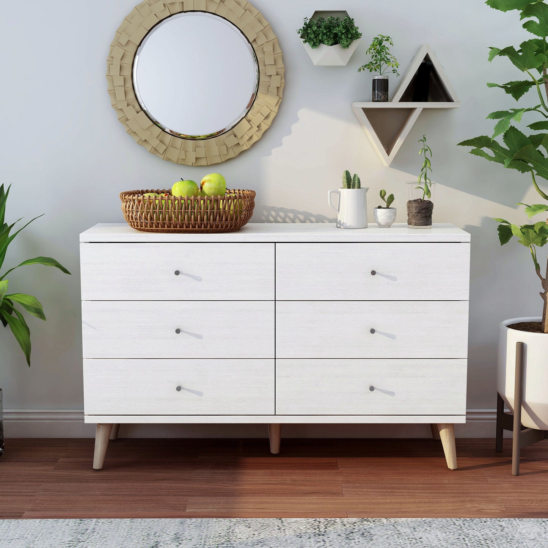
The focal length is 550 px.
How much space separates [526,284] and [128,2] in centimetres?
192

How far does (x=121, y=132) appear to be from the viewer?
2.17 meters

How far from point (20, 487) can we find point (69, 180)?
3.76ft

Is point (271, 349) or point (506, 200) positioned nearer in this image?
point (271, 349)

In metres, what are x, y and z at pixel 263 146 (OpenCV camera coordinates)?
(-0.04, -0.50, 2.18)

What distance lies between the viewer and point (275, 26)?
6.89 feet

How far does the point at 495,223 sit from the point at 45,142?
1817mm

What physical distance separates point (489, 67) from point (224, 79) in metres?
1.02

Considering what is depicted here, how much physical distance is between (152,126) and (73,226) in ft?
1.67

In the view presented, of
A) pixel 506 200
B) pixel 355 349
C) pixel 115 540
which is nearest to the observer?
pixel 115 540

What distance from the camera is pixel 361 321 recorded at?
1850 millimetres

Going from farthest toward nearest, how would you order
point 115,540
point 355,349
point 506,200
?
1. point 506,200
2. point 355,349
3. point 115,540

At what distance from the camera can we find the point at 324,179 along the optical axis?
219cm

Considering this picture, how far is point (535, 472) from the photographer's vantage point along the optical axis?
197cm

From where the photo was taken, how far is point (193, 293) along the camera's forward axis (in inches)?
72.4

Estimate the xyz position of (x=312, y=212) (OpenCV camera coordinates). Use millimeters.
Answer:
(155, -245, 2215)

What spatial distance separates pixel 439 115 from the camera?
215cm

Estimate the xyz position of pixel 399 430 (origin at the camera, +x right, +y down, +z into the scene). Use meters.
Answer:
(0.52, 0.65, 2.29)

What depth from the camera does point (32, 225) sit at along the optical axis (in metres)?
2.22

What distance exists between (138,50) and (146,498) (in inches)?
63.7

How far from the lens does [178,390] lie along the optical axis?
189cm

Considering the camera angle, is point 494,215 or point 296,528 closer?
point 296,528
